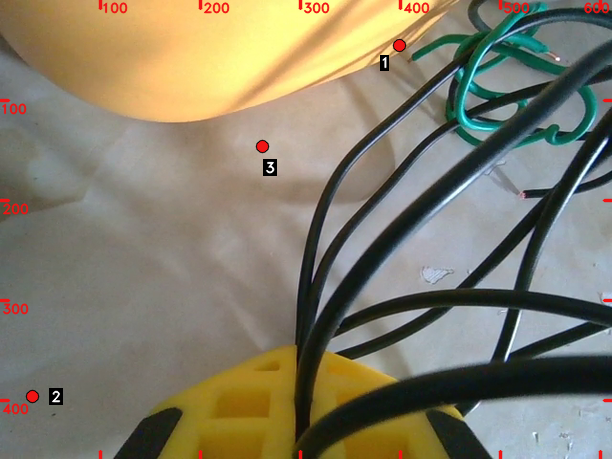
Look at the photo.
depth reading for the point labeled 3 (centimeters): 11.3
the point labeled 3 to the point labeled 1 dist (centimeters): 5.8
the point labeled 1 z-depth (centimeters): 12.3
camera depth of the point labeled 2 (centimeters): 8.0
